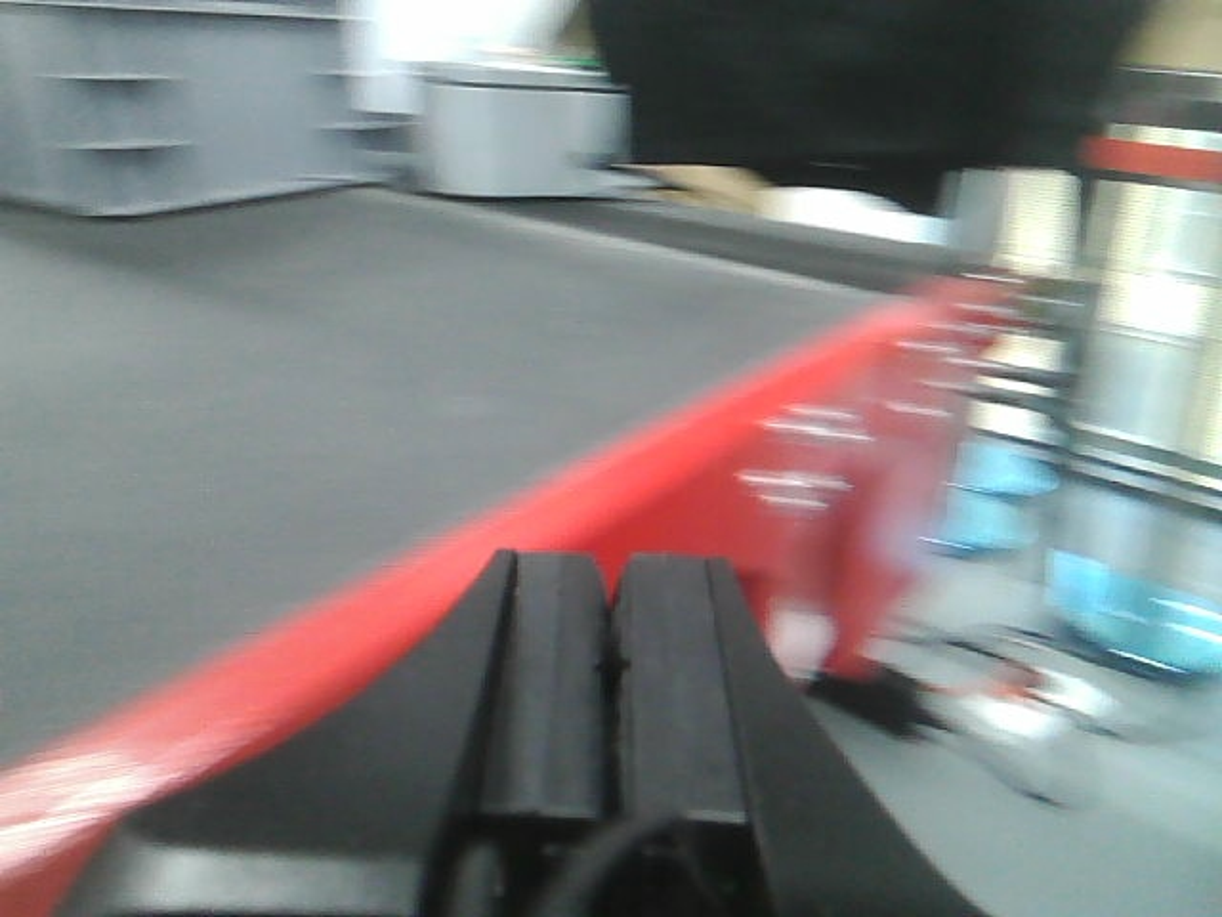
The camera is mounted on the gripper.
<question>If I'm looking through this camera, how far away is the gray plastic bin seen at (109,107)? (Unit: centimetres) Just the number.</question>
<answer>89.3</answer>
